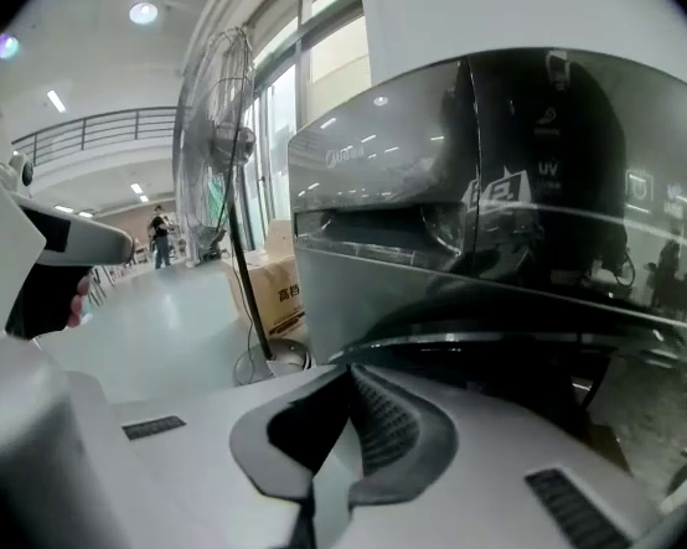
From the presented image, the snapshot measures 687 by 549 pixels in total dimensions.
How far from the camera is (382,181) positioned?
123 mm

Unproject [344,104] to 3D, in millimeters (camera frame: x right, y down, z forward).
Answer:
(-1, -145, 126)

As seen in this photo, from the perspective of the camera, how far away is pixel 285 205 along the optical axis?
6.860ft

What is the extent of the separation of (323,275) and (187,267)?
4322 mm

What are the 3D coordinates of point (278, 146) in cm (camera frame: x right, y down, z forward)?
(-76.9, -148.1, 186.8)

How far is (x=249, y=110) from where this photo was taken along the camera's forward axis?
6.579 feet

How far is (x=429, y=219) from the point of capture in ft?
0.351

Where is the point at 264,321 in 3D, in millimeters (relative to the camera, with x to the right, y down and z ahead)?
(-495, 297, 1119)

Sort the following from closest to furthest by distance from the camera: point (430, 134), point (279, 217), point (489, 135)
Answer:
1. point (489, 135)
2. point (430, 134)
3. point (279, 217)

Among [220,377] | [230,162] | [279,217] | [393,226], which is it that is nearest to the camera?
[393,226]

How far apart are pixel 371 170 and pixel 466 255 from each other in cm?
8.9

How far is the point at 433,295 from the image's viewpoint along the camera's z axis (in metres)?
0.117

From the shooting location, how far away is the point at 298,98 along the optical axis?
1.431 metres

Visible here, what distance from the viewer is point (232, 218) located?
2.222 feet

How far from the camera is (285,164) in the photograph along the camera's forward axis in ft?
6.133

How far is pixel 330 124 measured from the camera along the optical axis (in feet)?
0.468

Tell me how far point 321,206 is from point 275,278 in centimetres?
102.1

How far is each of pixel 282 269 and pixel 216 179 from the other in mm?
639

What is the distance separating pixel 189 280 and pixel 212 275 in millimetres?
395

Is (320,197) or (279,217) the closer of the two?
(320,197)

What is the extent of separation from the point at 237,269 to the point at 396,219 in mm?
1188

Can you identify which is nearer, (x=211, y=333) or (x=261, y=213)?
(x=211, y=333)

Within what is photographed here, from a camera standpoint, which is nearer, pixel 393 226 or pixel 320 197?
pixel 393 226
